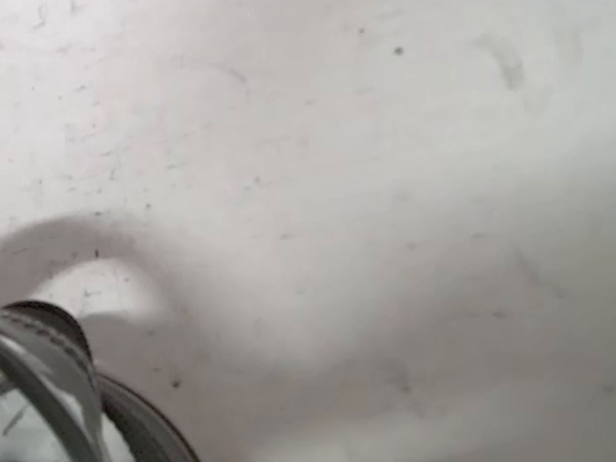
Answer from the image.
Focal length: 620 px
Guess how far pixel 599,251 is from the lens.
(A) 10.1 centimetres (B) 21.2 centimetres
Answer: A
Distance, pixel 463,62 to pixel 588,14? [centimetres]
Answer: 1.6 centimetres.
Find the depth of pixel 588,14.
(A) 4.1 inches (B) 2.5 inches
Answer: A
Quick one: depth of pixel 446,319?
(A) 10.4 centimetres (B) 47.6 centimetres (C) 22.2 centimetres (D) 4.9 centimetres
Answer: A
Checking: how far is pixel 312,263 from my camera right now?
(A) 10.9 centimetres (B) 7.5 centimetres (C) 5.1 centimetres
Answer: A
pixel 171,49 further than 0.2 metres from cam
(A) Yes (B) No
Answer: B
